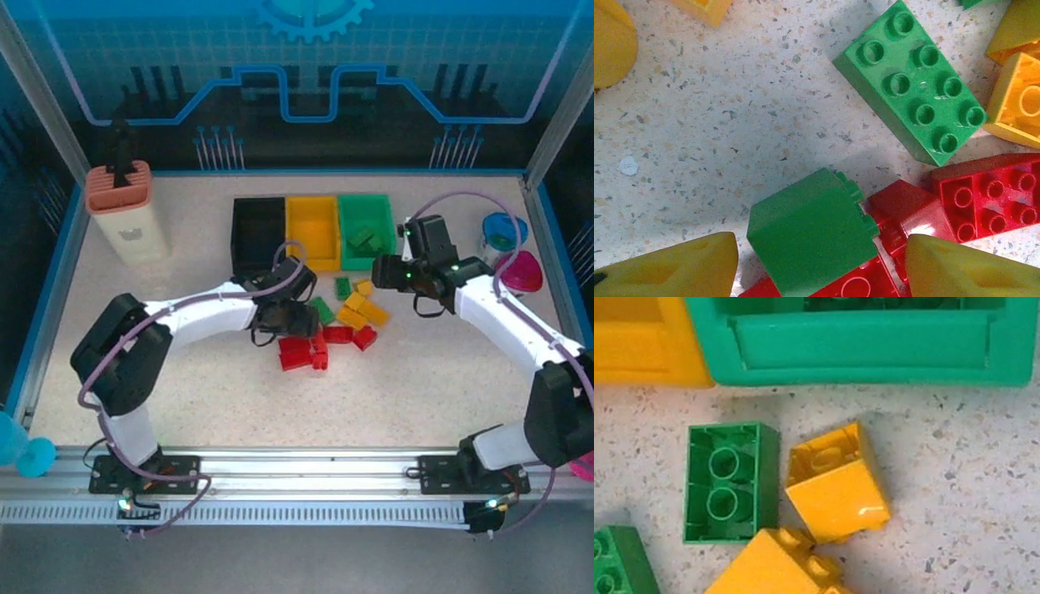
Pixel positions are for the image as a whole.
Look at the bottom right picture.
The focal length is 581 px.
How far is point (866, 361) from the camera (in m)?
0.209
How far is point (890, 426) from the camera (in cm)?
24.0
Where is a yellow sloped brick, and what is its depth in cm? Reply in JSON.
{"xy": [835, 479], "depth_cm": 21.0}
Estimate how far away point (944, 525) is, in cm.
22.7
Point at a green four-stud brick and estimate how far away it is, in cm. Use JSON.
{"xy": [730, 482], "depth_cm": 23.8}
